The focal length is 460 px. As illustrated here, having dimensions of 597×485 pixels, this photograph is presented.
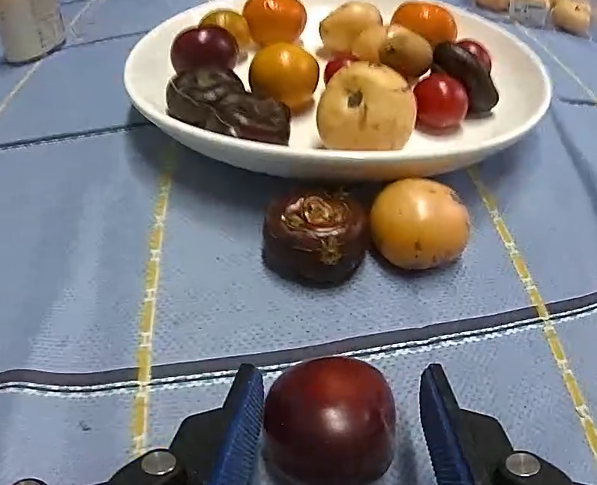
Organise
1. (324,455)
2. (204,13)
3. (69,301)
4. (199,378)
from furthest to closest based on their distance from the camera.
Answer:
(204,13), (69,301), (199,378), (324,455)

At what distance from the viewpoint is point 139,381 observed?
0.15 metres

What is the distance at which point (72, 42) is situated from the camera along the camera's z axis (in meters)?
0.38

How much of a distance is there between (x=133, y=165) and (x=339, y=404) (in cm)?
18.0

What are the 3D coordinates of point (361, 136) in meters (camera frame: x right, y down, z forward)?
(0.026, -0.045, 0.192)

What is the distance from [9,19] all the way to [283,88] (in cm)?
29.8

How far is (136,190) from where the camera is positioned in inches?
8.79

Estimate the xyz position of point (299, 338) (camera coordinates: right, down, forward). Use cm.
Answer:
(0.0, 3.5, 16.6)

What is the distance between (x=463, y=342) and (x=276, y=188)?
112 mm

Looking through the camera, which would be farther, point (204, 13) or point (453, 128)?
point (204, 13)

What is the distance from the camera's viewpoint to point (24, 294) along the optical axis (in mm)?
179

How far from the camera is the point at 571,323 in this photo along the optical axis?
0.539 ft

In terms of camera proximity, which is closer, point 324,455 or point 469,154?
point 324,455

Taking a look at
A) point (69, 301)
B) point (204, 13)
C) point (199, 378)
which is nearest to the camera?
point (199, 378)

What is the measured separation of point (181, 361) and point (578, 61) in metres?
0.42

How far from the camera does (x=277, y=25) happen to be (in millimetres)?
295

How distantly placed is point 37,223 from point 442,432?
0.21 metres

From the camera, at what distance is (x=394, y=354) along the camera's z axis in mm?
159

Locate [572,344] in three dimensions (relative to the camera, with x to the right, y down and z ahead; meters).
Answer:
(0.109, 0.041, 0.158)

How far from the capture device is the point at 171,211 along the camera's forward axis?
0.694 feet

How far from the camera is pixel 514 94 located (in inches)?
9.90

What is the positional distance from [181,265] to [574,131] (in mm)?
256

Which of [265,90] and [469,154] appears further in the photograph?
[265,90]
